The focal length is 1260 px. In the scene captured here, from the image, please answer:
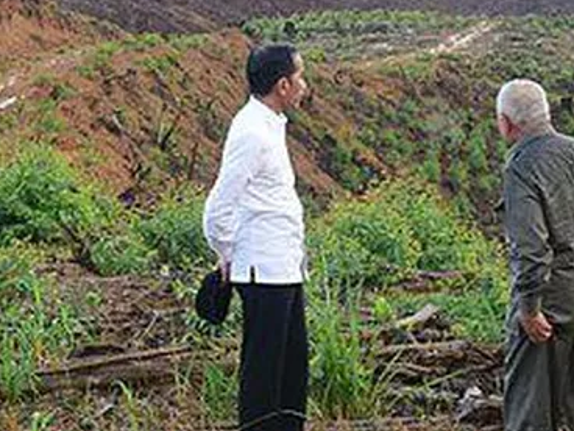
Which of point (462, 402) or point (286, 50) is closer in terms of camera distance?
point (286, 50)

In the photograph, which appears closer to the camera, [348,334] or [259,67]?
[259,67]

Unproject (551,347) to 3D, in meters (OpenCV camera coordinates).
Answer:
(0.88, 0.44, 4.18)

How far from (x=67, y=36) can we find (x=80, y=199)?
17677mm

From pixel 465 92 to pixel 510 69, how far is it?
3.01 meters

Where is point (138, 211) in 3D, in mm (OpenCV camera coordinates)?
(-1264, -37, 10890)

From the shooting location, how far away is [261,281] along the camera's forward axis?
4.28 meters

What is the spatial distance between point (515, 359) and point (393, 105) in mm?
19381

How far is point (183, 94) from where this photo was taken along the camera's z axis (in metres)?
20.5

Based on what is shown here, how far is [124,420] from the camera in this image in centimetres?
523

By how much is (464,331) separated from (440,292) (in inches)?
57.5

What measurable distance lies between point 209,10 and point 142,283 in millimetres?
37374

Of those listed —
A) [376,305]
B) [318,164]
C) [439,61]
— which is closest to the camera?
[376,305]

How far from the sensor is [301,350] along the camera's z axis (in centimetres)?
446

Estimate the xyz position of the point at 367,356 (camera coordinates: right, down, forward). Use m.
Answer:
(0.35, 0.60, 5.44)

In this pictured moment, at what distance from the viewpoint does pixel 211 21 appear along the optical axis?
40.9 metres

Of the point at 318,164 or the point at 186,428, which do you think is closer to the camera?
the point at 186,428

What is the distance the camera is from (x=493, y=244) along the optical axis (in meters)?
11.9

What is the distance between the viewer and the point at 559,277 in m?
4.13

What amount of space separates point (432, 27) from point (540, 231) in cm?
3065

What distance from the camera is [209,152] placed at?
1932cm

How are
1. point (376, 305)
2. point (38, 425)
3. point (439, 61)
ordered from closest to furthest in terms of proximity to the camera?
point (38, 425), point (376, 305), point (439, 61)

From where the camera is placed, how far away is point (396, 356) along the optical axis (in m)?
5.66
